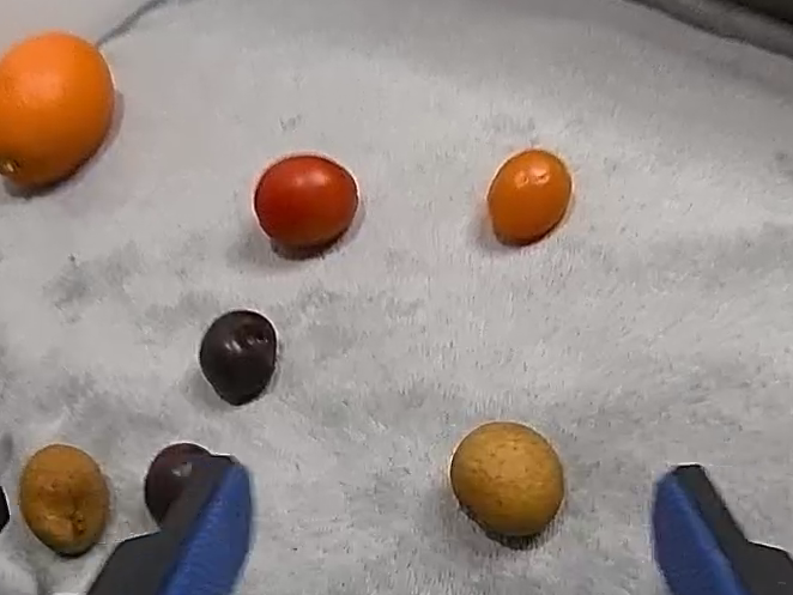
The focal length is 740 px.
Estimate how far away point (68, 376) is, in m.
0.221
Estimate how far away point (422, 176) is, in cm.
25.0
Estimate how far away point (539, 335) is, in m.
0.201
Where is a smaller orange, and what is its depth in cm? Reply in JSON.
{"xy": [44, 109], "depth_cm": 27.6}
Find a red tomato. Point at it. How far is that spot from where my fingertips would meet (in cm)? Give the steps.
Where the fingertips would meet: pixel (452, 488), depth ≈ 12.9 cm
Red tomato: pixel (304, 195), depth ≈ 22.7 cm
Forward = object depth - fingertip depth = 22.7 - 12.9 = 9.8 cm
Right of the fingertips ≈ -4.5 cm
Down from the fingertips ≈ -6.4 cm
Total distance = sqrt(forward^2 + right^2 + down^2) = sqrt(9.8^2 + (-4.5)^2 + (-6.4)^2) = 12.5 cm
